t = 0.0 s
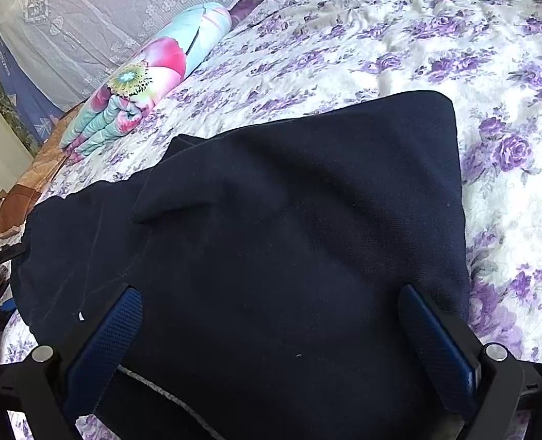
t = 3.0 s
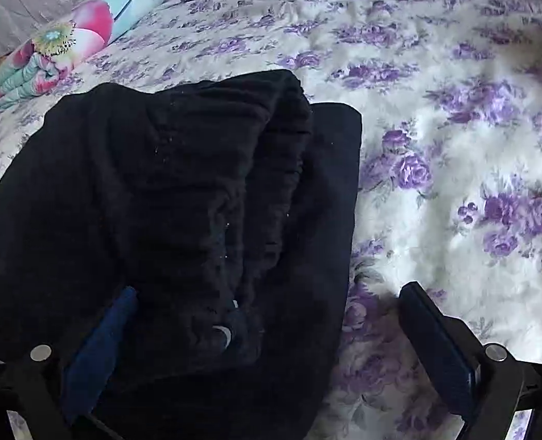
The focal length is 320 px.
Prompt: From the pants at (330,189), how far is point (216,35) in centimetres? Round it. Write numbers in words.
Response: Thirty-four centimetres.

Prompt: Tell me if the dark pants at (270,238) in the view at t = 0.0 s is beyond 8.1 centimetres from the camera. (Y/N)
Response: Y.

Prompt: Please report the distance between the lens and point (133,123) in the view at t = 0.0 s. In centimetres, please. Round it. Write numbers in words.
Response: Fifty-three centimetres.

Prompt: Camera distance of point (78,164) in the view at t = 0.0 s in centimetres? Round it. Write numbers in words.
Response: Sixty-five centimetres.

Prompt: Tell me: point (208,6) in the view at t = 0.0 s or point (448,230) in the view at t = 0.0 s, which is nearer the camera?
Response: Point (448,230) in the view at t = 0.0 s.

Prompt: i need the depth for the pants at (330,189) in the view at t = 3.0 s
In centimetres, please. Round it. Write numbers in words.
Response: Thirteen centimetres.

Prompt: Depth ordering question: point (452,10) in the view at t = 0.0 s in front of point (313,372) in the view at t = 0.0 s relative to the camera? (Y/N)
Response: N.

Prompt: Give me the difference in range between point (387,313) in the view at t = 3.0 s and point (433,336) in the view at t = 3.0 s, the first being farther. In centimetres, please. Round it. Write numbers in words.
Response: Three centimetres.

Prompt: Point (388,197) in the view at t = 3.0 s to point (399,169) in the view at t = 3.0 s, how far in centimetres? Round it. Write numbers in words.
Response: Two centimetres.

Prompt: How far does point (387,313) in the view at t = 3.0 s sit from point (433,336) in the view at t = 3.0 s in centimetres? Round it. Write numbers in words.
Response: Three centimetres.

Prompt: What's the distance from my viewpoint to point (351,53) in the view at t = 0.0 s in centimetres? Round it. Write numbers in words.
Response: Twenty-eight centimetres.

